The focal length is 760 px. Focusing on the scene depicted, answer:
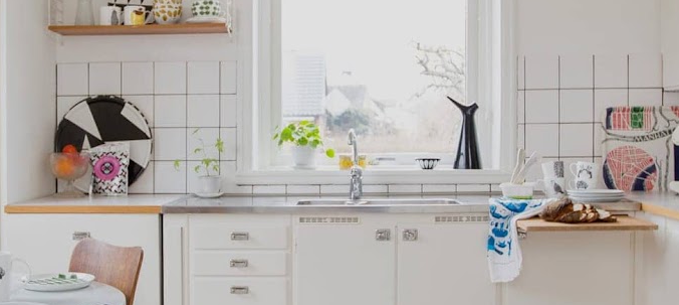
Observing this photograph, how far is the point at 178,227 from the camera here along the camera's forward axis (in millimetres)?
2930

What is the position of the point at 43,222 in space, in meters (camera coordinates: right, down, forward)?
(-1.16, 0.28, 2.95)

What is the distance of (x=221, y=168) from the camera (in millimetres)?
3469

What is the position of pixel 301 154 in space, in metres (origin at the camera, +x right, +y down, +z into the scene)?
(-0.17, 0.01, 3.48)

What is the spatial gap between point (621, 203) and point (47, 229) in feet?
7.40

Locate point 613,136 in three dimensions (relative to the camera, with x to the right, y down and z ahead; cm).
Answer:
(124, -7, 346)

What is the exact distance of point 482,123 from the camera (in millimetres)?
3610

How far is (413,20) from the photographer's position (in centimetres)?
366

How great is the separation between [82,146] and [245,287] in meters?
1.11

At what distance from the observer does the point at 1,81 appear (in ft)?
9.87

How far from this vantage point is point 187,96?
348 centimetres

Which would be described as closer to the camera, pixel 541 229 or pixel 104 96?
pixel 541 229

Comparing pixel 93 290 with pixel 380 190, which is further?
pixel 380 190

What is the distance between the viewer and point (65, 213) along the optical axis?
9.65 feet

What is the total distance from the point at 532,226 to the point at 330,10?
155 centimetres

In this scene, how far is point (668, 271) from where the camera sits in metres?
2.72

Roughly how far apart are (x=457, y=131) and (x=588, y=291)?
1.01 metres

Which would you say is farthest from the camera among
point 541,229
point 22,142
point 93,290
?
point 22,142

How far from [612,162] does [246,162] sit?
1.66 metres

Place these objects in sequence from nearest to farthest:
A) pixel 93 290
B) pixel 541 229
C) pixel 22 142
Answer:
1. pixel 93 290
2. pixel 541 229
3. pixel 22 142

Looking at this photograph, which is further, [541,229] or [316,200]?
[316,200]

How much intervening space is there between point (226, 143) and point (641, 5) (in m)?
1.98

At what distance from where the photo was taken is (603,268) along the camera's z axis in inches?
116
